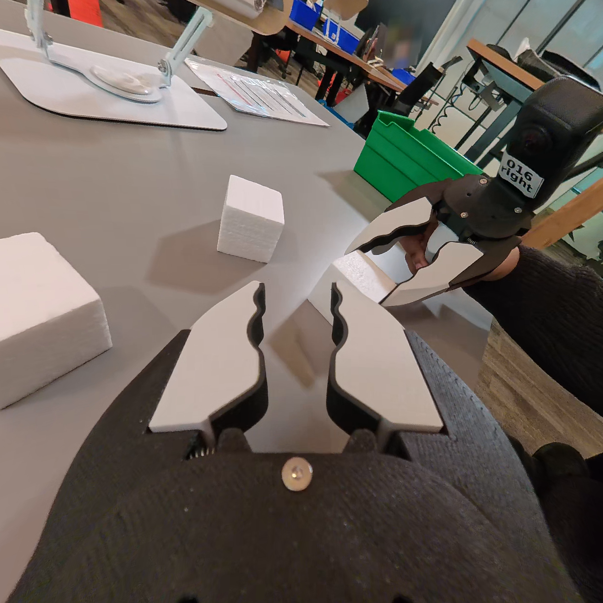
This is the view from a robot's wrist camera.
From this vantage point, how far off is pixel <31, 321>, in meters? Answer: About 0.098 meters.
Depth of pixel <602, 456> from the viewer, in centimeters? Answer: About 26.5 centimeters.
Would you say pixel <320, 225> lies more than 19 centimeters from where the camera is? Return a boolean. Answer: True
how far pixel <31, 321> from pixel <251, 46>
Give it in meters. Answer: About 2.794 meters.
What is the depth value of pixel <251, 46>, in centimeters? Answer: About 200.3 centimeters.
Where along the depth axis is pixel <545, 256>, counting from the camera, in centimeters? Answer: About 27.4 centimeters.
